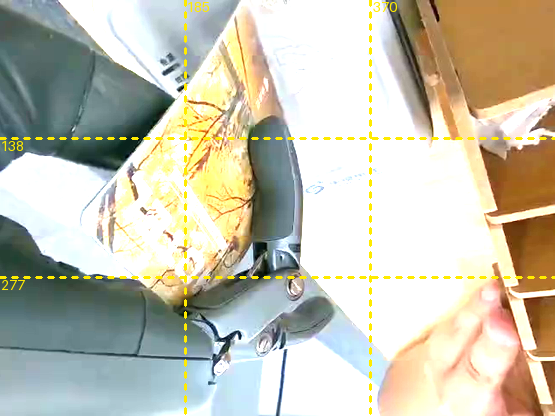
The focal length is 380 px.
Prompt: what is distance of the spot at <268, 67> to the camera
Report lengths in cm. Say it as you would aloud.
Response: Thirteen centimetres

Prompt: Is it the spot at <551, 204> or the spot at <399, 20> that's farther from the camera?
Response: The spot at <399, 20>

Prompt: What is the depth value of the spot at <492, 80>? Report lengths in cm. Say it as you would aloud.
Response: Ten centimetres

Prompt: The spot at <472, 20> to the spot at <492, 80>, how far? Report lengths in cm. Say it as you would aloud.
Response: Three centimetres

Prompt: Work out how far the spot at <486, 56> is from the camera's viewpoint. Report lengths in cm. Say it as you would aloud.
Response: Ten centimetres

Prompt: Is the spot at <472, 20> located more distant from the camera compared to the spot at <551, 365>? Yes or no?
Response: No

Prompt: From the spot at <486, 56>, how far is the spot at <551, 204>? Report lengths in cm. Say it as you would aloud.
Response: Four centimetres

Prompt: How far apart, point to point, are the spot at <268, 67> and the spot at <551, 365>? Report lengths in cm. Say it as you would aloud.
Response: Fifteen centimetres

